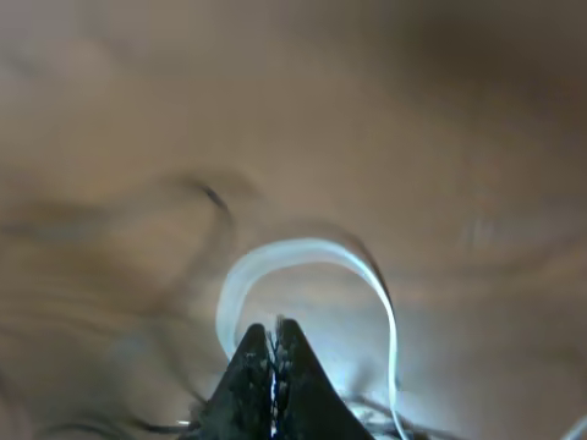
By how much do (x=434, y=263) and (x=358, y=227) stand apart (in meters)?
0.05

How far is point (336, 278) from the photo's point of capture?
278 millimetres

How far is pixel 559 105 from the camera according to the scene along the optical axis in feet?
0.83

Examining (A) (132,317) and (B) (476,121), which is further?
(A) (132,317)

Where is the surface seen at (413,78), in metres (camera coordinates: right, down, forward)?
(0.078, -0.092, 0.265)

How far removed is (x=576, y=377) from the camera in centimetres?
25.5

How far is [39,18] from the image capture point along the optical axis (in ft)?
1.01

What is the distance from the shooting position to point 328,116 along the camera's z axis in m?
0.28

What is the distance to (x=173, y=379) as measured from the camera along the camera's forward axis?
0.30 metres

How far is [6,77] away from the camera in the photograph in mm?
316

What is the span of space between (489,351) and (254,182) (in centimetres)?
19.0

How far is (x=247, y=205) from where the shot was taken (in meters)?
0.29

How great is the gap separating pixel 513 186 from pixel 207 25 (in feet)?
0.78

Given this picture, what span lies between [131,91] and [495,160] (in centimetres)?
26.3

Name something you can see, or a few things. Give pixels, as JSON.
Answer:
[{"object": "white cable", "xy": [302, 248]}]

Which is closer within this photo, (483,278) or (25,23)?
(483,278)

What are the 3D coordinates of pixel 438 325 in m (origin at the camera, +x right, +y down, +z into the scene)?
(0.094, 0.069, 0.268)

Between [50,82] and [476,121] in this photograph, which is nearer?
[476,121]
